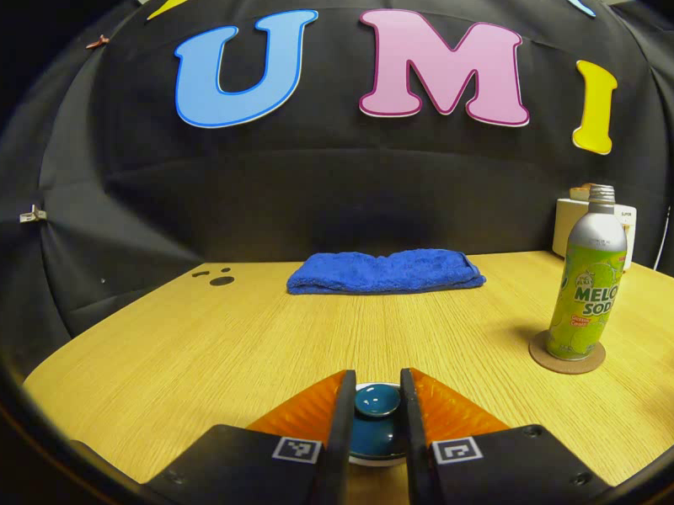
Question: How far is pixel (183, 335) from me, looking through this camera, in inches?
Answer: Approximately 12.3 inches

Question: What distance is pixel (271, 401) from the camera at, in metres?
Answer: Approximately 0.197 metres

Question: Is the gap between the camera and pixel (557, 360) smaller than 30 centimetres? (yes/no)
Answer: Yes

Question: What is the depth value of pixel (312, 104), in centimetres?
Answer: Approximately 44.3 centimetres

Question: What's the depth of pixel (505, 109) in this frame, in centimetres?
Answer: Approximately 37.8 centimetres

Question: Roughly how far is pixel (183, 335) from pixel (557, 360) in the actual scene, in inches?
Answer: Approximately 17.5 inches

